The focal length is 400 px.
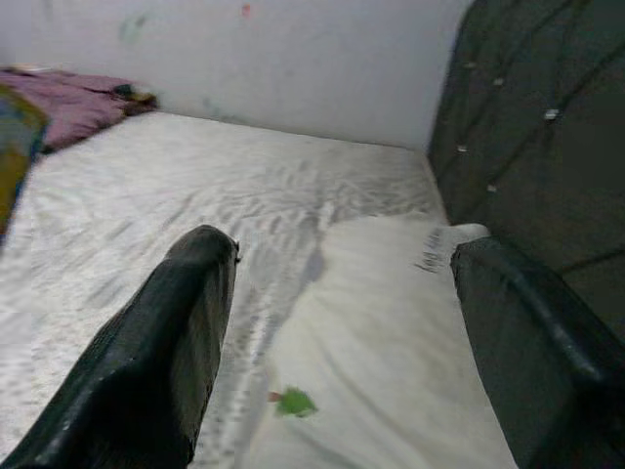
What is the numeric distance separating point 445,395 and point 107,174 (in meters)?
1.003

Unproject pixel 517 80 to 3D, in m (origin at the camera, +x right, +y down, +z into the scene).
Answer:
(0.375, -0.275, 0.725)

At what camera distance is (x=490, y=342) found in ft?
0.280

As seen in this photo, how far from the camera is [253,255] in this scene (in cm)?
82.0

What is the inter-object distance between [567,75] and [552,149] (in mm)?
103

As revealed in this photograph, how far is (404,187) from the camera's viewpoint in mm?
1182

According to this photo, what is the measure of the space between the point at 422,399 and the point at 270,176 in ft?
2.850

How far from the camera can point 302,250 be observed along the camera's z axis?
85.7 cm

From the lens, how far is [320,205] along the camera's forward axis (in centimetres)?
103.0

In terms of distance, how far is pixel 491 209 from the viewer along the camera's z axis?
2.444 feet

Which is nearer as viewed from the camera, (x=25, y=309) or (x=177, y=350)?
(x=177, y=350)

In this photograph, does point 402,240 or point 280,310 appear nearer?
point 402,240

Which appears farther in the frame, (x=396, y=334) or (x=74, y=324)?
(x=74, y=324)

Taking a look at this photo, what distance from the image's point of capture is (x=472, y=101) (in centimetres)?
97.6

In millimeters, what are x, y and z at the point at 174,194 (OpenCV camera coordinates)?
(-344, -91, 1001)

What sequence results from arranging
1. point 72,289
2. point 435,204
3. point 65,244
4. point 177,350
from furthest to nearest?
1. point 435,204
2. point 65,244
3. point 72,289
4. point 177,350

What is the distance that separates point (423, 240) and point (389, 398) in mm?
298

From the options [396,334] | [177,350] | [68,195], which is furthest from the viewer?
[68,195]

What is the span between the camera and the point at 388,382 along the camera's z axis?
15.32 inches

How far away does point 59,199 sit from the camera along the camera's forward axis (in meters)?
0.928

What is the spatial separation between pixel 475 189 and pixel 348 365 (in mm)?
587

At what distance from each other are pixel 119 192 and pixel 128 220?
14.2 cm

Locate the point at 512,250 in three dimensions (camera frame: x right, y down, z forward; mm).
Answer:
(43, 4, 86)
